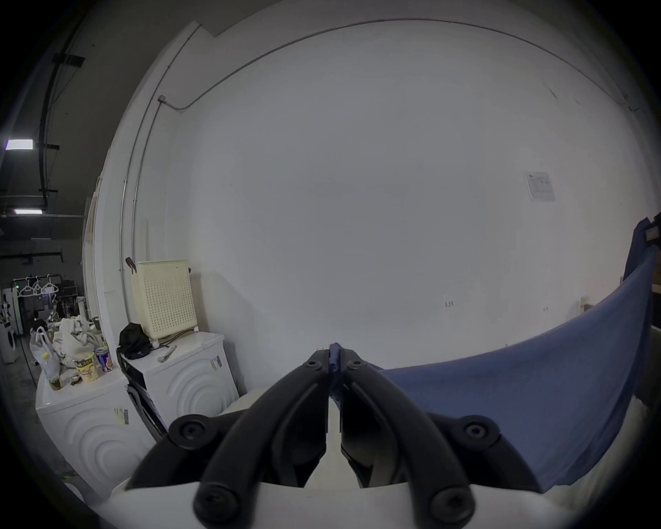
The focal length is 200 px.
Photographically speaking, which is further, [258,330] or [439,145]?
[258,330]

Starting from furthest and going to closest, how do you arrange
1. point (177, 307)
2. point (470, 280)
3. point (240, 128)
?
1. point (240, 128)
2. point (177, 307)
3. point (470, 280)

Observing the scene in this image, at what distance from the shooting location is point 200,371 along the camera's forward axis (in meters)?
0.80

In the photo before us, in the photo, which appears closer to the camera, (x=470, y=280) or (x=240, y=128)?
(x=470, y=280)

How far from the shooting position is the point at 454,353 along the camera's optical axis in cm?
75.4

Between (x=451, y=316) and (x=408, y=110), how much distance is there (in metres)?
1.04

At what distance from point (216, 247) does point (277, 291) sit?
55.3 centimetres

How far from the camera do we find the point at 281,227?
3.273 feet

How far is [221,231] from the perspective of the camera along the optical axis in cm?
113.8

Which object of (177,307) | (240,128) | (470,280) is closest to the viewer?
(470,280)

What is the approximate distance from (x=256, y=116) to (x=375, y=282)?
1.31 metres

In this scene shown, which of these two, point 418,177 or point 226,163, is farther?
point 226,163

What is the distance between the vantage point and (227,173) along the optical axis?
1.11 m

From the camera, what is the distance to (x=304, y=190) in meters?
0.95

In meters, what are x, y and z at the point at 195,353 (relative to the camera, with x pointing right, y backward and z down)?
(-0.711, -0.806, 0.465)

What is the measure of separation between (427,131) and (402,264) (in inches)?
26.68

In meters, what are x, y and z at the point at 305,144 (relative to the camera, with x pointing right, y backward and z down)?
(-0.136, -0.935, -0.655)

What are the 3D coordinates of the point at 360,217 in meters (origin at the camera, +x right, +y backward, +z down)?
(0.138, -0.874, -0.220)

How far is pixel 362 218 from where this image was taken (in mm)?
873

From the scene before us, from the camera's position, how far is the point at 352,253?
894 millimetres

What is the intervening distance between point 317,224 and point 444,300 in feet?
2.27

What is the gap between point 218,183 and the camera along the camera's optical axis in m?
1.14

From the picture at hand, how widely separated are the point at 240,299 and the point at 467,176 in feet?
4.58
